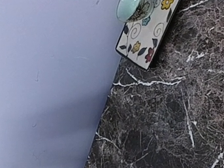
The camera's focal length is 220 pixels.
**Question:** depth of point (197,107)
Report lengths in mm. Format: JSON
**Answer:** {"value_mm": 363}

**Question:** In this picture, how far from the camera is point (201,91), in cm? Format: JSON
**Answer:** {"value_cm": 36.4}

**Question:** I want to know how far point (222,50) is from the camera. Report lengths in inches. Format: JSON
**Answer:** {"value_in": 13.6}

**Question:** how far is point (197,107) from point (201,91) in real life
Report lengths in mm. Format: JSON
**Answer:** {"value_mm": 28}

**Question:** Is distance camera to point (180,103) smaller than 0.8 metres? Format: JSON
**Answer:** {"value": true}

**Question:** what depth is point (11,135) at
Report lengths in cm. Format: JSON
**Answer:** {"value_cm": 62.9}

